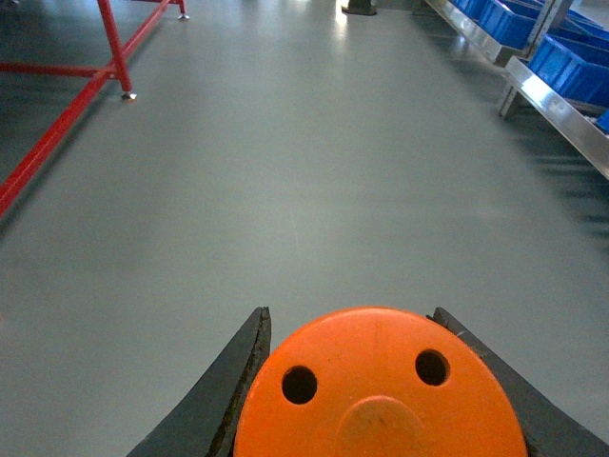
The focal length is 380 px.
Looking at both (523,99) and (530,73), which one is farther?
(523,99)

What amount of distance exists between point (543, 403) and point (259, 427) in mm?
51

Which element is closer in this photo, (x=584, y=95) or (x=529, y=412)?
(x=529, y=412)

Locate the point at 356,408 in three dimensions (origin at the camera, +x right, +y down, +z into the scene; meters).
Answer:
(0.007, 0.028, 0.061)

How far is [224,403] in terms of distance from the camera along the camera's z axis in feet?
0.20

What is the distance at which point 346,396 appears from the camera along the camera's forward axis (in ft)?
0.20

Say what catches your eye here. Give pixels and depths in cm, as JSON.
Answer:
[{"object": "orange cap", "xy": [381, 390], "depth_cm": 6.3}, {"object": "blue crates", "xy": [571, 68], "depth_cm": 166.8}]

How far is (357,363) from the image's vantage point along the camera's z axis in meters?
0.07

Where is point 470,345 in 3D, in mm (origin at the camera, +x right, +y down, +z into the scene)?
(34, 23, 81)

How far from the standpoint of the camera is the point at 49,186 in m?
1.53

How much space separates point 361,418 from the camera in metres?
0.06

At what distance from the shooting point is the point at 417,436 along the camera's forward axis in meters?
0.06

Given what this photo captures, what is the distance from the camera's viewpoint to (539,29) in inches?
79.34

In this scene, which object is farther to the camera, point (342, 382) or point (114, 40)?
point (114, 40)

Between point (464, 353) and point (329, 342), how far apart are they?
2.3cm

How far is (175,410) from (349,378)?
29mm

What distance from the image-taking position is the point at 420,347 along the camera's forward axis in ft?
0.22
